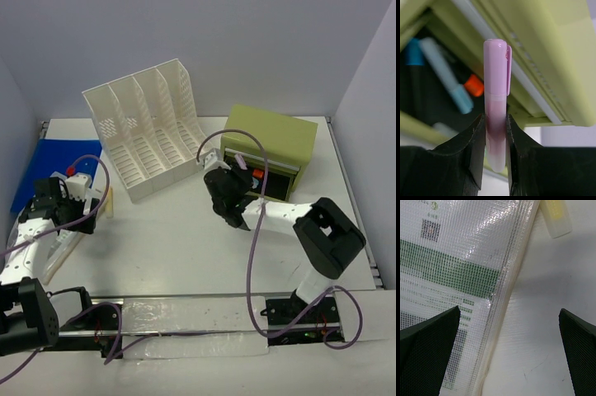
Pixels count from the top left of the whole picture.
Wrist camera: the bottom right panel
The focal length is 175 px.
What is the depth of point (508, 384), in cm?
25.4
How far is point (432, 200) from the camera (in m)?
0.174
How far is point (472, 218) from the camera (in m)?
0.178
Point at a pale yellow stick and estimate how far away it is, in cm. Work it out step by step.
Pixel: (556, 213)
Endpoints: (542, 213), (566, 205)
Apparent size = √((566 − 542)² + (213 − 205)²) = 25 px
Actual size ≈ 2.6 cm
Depth = focal length × actual size ÷ apparent size = 175 × 2.6 ÷ 25 = 18.2 cm
